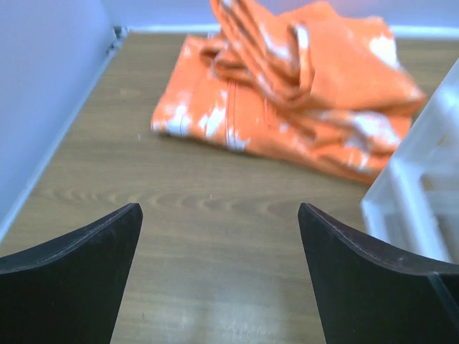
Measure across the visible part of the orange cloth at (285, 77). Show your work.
Physical size ≈ 28.9 cm
Endpoints: (180, 52), (417, 110)
Apparent size = sqrt((417 - 180)^2 + (110 - 52)^2) = 244 px
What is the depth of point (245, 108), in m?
0.310
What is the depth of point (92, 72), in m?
0.465
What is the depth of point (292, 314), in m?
0.220
